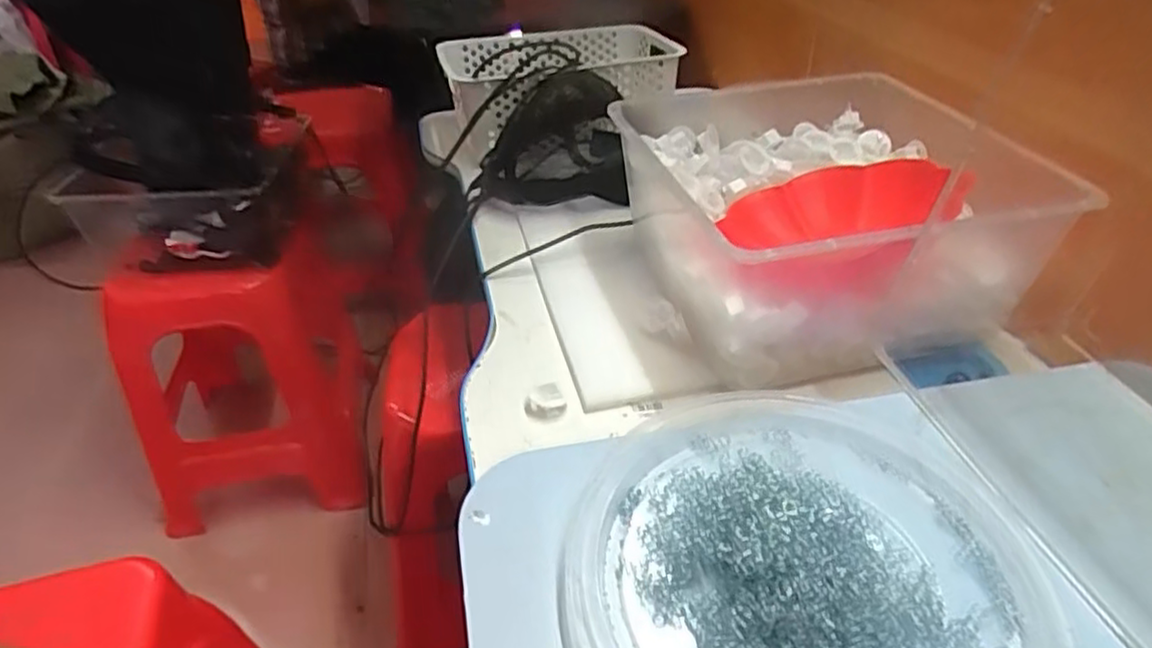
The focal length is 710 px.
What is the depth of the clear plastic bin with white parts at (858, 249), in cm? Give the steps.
Edges: (656, 280), (1103, 191)
True size ≈ 39.9 cm
Size in pixels = sqrt((1103 - 656)^2 + (280 - 191)^2) = 456 px
Depth = focal length * true size / size in pixels = 710 * 39.9 / 456 = 62.1 cm
